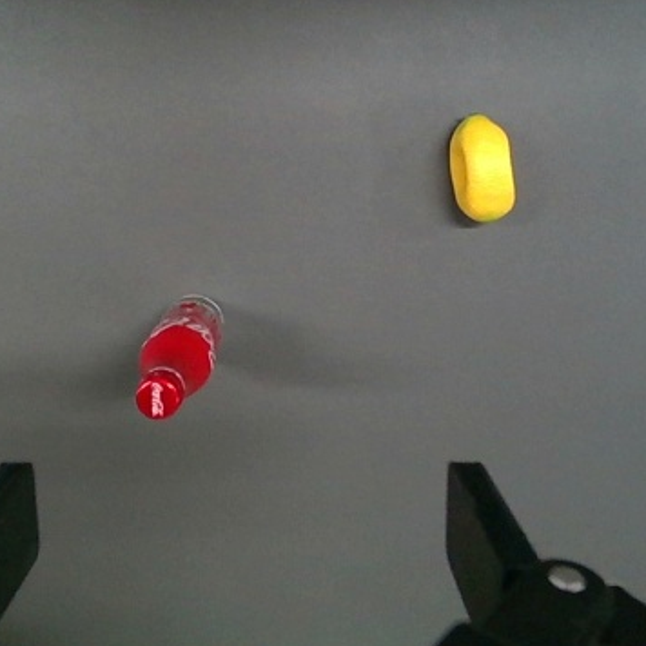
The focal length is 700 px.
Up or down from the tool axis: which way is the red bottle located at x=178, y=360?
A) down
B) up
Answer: A
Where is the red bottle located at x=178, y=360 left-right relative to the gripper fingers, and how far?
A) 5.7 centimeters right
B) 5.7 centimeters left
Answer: B
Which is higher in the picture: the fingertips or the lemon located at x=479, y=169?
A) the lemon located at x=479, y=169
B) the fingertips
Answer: A
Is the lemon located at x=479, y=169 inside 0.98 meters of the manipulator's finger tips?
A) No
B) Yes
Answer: B
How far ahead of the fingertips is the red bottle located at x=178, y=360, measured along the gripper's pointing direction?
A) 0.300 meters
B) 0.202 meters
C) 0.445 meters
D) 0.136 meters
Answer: A
